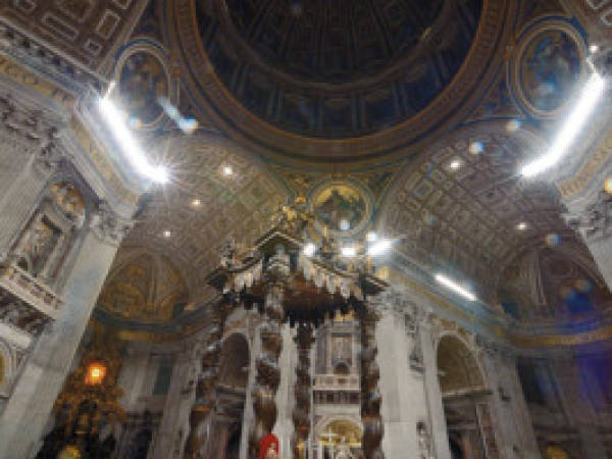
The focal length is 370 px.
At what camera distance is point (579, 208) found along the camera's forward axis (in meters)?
9.20

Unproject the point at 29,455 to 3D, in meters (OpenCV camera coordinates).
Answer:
(-5.16, 4.21, 6.80)

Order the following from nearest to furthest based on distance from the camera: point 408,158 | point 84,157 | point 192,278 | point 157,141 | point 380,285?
point 380,285 < point 84,157 < point 157,141 < point 408,158 < point 192,278

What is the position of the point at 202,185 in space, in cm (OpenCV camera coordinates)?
(-416, -178, 1468)

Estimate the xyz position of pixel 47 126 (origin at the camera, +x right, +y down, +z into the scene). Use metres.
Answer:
(-5.57, -2.21, 7.87)

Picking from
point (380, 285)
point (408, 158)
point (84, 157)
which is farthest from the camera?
point (408, 158)

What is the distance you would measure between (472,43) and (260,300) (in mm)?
10636

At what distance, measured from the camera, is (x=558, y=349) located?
1661 cm

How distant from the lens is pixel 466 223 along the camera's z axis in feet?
52.4

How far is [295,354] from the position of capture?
11750 mm

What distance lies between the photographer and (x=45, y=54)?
820cm

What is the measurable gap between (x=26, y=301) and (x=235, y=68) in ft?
34.3

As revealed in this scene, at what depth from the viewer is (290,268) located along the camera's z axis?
646 centimetres

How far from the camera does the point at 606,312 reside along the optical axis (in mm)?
16000

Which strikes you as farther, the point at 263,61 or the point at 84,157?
the point at 263,61

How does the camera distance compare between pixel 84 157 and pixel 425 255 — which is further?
pixel 425 255

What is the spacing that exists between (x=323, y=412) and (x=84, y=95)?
420 inches

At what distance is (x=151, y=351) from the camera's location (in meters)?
17.6

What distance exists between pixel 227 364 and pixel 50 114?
33.6ft

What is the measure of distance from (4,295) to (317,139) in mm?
11263

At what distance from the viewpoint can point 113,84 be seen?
991cm

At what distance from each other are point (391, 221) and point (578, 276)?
10.2 m

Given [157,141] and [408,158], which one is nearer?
[157,141]
